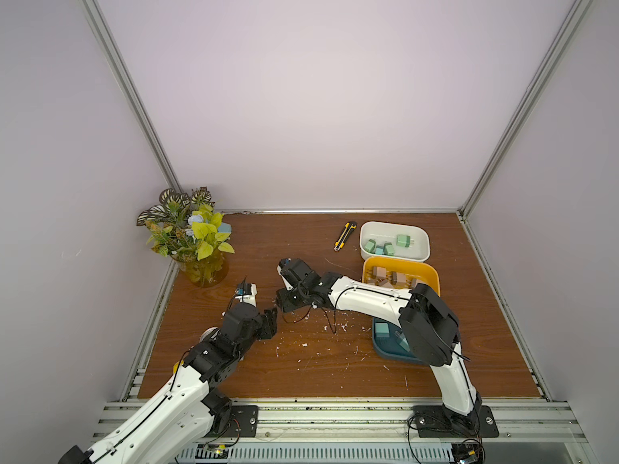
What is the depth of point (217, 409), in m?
0.641
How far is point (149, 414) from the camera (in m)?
0.474
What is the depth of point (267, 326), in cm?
71.4
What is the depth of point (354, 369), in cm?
83.3
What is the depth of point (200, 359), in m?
0.567
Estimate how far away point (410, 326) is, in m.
0.494
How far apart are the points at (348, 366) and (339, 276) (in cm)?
32.5
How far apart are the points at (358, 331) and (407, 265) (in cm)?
28.5
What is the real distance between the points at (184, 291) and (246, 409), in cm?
44.2
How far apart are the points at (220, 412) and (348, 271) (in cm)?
58.6
